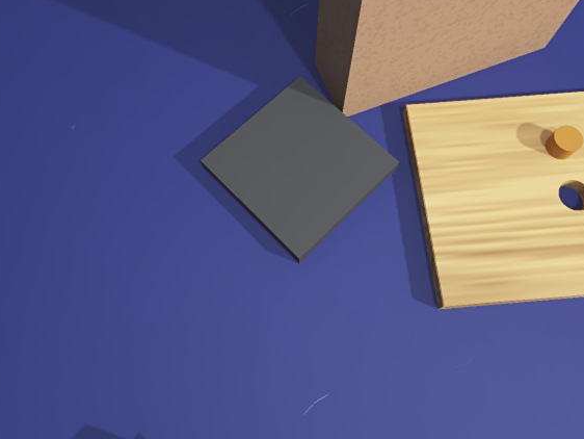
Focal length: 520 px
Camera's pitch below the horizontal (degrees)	72
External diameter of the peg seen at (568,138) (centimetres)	1.3
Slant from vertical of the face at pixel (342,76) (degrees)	0
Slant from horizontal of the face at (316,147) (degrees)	0
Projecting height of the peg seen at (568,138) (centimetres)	0.9
